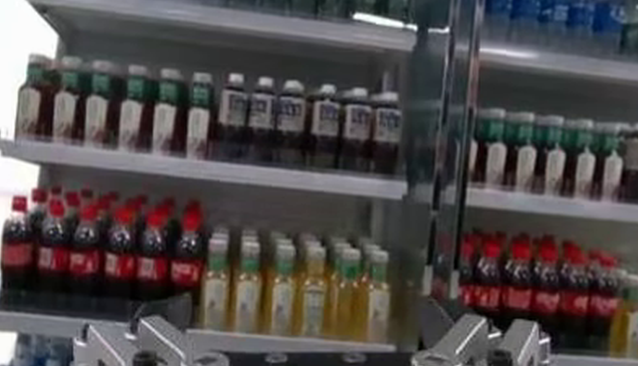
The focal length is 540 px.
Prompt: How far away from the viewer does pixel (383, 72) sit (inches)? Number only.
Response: 56.5

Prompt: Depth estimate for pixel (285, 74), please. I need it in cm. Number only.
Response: 146.6

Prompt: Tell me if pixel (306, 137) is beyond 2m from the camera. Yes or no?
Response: no

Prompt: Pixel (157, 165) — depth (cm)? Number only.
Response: 112.1

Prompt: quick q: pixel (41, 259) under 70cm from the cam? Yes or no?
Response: no

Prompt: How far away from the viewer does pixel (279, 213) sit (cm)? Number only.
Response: 145.9

